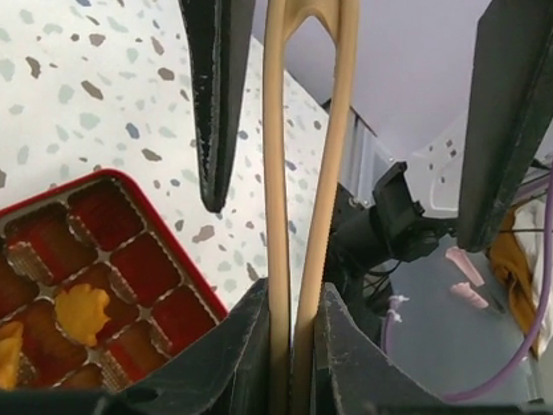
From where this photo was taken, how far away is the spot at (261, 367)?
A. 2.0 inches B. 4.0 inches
B
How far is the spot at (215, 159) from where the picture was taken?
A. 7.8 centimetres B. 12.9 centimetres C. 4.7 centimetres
B
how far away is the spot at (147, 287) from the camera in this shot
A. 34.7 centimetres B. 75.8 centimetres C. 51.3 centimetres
A
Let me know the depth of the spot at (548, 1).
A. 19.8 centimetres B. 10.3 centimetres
B
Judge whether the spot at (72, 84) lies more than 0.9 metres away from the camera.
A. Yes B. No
B
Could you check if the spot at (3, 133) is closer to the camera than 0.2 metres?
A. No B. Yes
A
